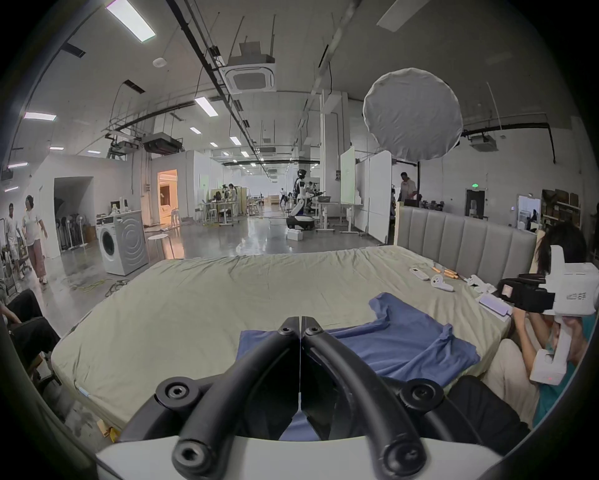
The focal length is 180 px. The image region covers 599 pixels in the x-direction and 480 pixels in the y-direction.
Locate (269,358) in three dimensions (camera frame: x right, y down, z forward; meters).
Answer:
(-0.014, 0.053, 0.068)

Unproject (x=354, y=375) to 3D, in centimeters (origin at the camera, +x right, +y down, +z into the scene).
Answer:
(2.1, 5.3, 5.5)

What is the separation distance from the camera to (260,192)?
677.1 centimetres

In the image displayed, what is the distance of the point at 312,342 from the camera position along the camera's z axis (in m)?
0.081

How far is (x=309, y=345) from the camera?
8.2cm

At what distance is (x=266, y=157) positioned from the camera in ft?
21.582

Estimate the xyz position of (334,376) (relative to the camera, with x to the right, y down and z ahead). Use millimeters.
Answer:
(15, 57, 60)

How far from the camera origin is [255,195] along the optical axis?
6.739 m

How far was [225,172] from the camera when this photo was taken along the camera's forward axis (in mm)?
6536

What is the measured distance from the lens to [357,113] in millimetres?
4004

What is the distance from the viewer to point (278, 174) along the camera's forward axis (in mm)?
6882

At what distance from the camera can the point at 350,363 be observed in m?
0.062
